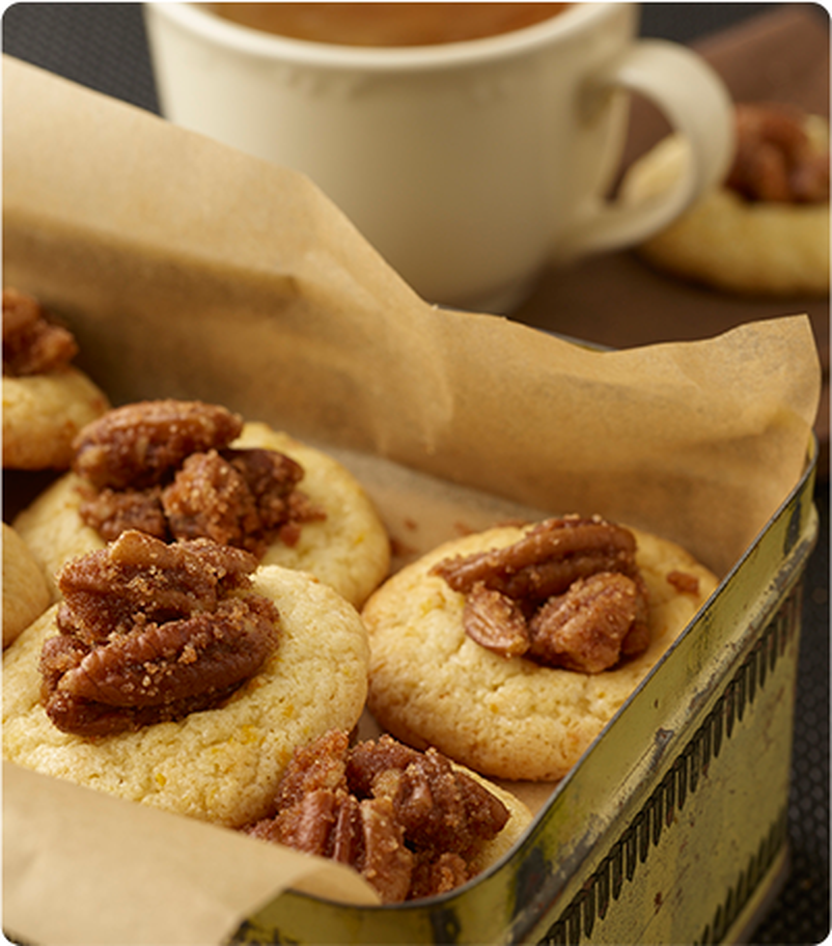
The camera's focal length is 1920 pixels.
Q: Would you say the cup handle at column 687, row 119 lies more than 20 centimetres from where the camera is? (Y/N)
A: Y
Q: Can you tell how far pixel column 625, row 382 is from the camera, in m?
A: 0.363
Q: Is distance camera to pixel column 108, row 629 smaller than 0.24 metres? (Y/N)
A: N
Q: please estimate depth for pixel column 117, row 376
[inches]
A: 17.0
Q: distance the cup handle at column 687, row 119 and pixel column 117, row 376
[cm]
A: 15.2
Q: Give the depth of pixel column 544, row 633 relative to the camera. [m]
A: 0.358
